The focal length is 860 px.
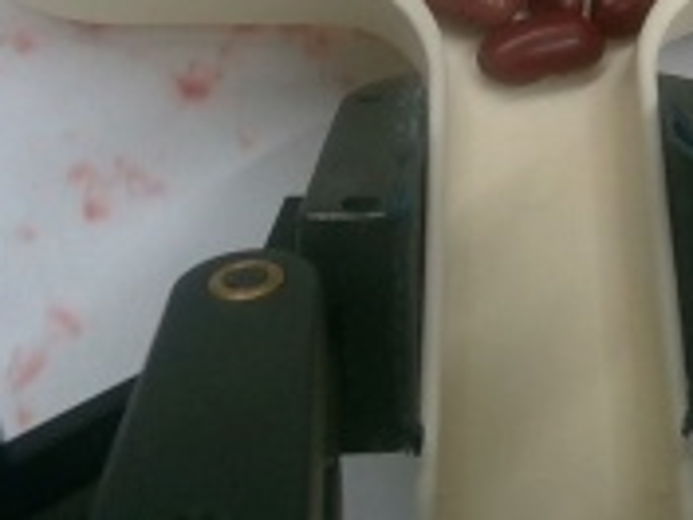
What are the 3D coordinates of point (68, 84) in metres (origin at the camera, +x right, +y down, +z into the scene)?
(-0.038, -0.025, 0.124)

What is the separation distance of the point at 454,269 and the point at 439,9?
3.2 cm

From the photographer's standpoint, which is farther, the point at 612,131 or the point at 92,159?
the point at 92,159

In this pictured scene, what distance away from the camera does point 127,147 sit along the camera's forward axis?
0.122 meters

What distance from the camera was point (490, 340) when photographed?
9.5 cm

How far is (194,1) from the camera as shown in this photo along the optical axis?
0.323 feet

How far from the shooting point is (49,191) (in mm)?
122

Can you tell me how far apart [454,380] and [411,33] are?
39mm

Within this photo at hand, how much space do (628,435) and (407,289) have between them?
0.035 m

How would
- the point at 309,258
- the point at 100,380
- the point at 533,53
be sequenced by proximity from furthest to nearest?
the point at 100,380, the point at 533,53, the point at 309,258

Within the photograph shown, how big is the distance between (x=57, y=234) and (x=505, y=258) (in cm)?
6.1

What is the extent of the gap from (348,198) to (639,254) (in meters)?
0.038

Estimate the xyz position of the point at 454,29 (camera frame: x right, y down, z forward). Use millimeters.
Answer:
(13, -28, 103)

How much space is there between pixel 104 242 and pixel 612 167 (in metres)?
0.067

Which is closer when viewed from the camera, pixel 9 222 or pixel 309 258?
pixel 309 258

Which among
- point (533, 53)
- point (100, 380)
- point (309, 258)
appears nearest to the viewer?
point (309, 258)

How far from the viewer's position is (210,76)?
122 mm

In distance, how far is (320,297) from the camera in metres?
0.069

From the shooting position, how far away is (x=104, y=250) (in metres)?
0.120

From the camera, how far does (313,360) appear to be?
0.062 m

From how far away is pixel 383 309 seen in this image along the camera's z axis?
0.241 feet

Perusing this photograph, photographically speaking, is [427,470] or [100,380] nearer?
[427,470]

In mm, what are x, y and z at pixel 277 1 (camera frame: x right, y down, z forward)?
(-8, -30, 98)
